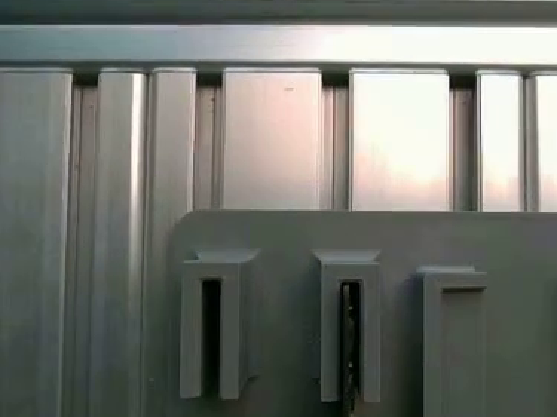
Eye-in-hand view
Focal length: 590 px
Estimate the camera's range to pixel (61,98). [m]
0.187m
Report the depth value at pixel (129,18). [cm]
19.0cm
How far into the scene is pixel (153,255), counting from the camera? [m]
0.183m
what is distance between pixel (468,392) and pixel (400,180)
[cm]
6.5cm
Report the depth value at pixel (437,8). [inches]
7.2in
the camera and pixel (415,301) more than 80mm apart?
Yes
